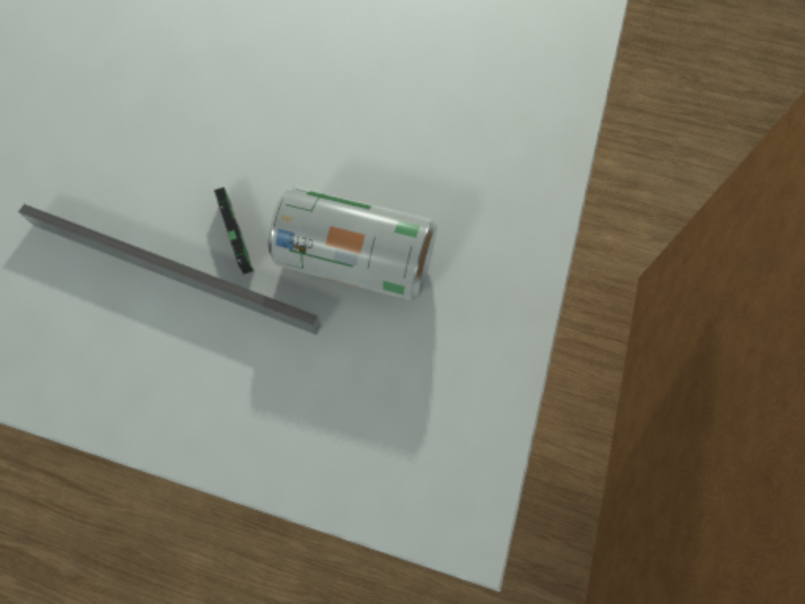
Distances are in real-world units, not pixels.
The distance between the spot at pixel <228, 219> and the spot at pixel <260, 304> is 3in.
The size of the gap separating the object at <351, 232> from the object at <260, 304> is 1in.
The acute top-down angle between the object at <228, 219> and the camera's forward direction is 23 deg.
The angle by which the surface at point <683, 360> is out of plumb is 0 deg.
